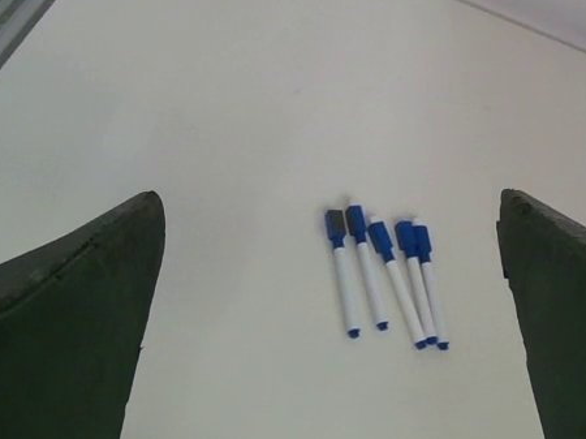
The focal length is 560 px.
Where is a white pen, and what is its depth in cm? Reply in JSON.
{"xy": [382, 244], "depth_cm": 46.9}
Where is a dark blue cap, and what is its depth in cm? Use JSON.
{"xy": [356, 215], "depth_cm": 47.3}
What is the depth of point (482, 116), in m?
0.618
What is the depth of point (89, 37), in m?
0.502
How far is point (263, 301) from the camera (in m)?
0.415
